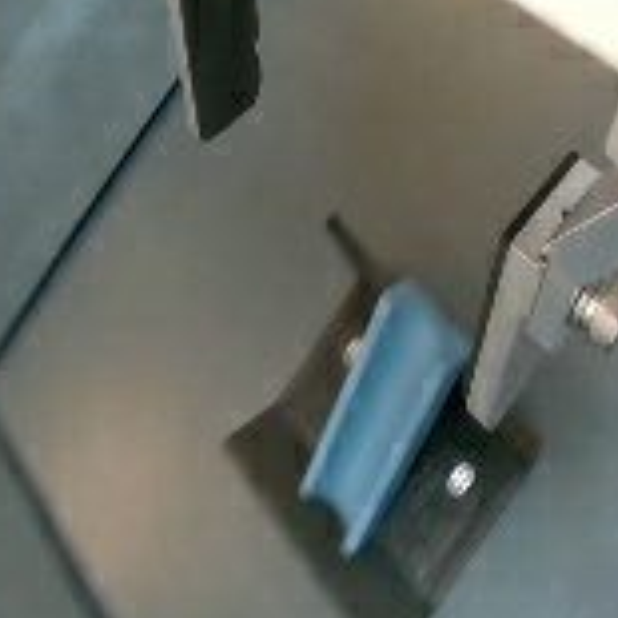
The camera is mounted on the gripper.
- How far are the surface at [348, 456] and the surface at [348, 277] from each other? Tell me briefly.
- roughly 0.087 metres
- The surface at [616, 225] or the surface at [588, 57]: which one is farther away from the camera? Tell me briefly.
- the surface at [588, 57]
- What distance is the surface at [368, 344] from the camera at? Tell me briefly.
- Somewhere near 0.275 metres.
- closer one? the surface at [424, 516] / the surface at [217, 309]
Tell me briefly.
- The surface at [424, 516] is closer to the camera.
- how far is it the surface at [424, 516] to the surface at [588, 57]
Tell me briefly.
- Looks like 0.207 metres.
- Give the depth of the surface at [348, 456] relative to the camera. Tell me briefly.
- About 0.307 metres.
